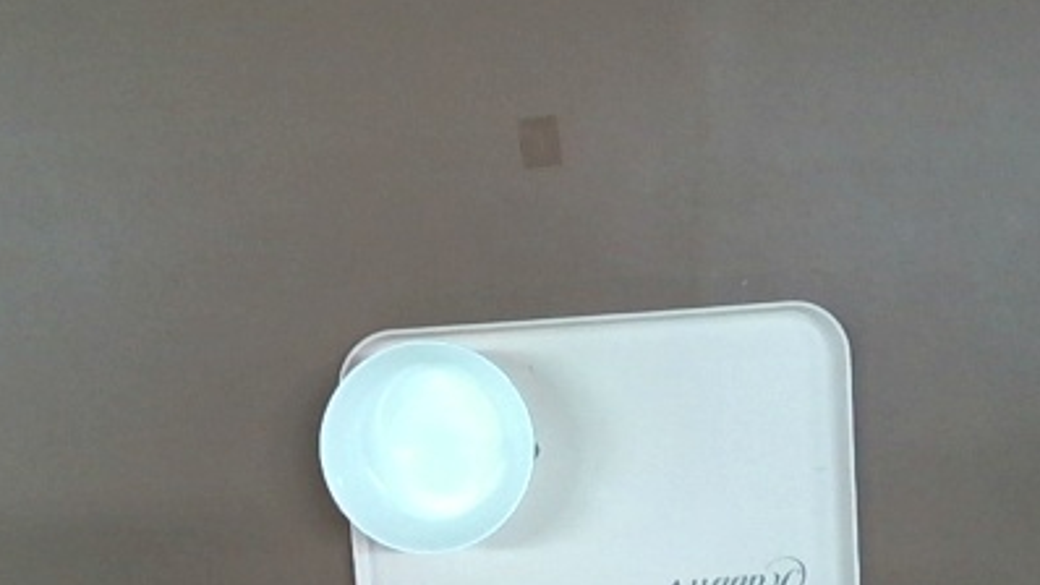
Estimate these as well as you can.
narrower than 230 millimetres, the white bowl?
yes
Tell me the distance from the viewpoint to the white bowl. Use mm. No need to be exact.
598 millimetres
